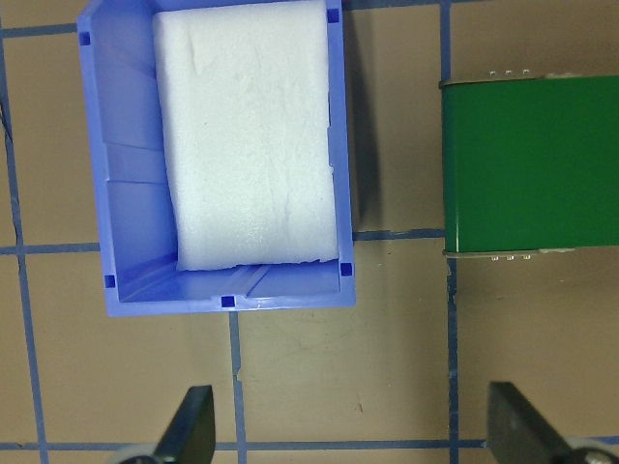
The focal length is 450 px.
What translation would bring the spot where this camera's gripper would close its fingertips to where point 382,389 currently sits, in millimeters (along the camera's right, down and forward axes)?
(64, 117, 336)

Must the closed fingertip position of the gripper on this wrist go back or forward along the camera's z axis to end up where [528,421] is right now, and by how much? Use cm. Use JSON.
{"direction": "back", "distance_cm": 4.3}

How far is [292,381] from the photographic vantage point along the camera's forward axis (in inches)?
19.74

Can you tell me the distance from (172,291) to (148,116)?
0.562 feet

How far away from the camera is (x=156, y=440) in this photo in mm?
519

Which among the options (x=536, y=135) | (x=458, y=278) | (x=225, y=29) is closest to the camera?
(x=536, y=135)

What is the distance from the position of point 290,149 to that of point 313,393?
10.67 inches

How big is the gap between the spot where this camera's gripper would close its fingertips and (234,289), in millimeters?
229

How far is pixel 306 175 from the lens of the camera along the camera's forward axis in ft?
1.460

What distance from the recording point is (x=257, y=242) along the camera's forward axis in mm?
454

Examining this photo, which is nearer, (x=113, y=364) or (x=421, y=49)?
(x=421, y=49)

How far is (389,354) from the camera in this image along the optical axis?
1.613ft

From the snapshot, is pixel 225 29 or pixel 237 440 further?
pixel 237 440

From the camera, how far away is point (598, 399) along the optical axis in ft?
1.590

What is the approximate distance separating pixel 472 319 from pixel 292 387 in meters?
0.211

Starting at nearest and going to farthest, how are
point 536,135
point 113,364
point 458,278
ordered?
point 536,135 → point 458,278 → point 113,364

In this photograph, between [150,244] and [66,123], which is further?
[66,123]

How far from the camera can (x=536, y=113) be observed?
396 mm

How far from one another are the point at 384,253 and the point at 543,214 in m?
0.157

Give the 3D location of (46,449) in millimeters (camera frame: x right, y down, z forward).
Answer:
(-318, 261, 530)

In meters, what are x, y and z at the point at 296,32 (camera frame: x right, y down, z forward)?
(-0.017, -0.193, 0.433)

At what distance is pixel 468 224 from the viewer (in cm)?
40.9

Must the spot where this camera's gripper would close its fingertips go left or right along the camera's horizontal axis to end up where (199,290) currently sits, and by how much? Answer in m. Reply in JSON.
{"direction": "left", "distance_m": 0.111}

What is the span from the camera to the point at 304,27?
0.432m

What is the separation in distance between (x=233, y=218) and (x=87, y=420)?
30.6 centimetres

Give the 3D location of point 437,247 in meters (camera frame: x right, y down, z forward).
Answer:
(0.132, 0.018, 0.476)

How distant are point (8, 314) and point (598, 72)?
0.691 metres
